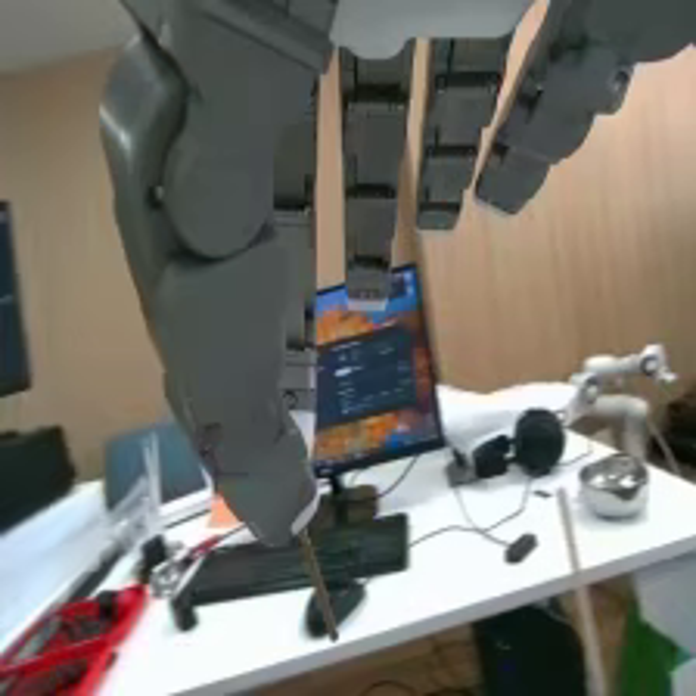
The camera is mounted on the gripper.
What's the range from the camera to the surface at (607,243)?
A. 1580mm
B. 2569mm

B.

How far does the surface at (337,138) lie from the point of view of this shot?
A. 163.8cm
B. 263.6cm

B.

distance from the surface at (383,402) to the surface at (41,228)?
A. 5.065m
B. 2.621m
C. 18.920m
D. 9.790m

B.

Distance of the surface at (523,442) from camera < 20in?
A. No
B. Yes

A.

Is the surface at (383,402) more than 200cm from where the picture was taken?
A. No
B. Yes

A.

